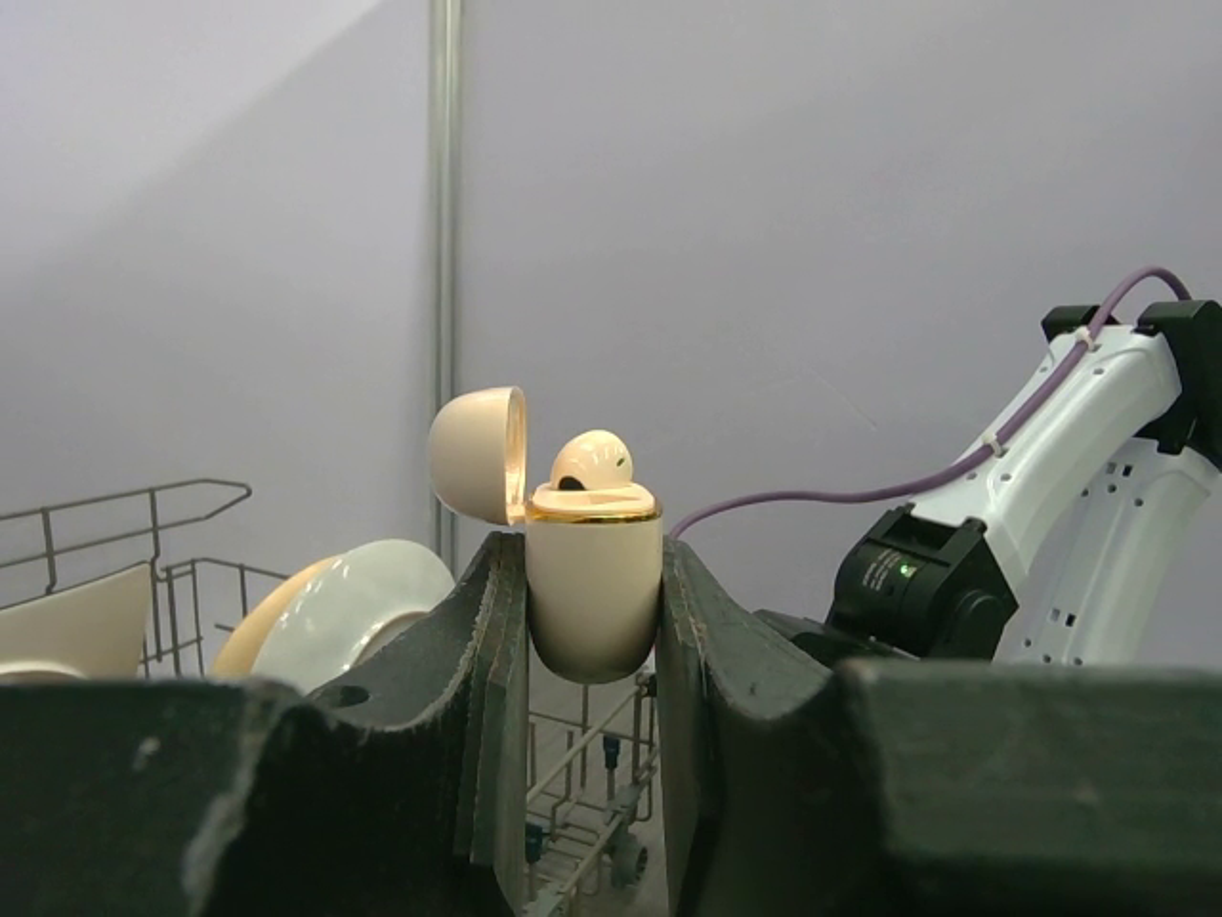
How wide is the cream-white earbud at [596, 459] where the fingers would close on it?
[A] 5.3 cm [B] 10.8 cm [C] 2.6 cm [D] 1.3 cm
D
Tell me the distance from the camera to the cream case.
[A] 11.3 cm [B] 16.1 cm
A
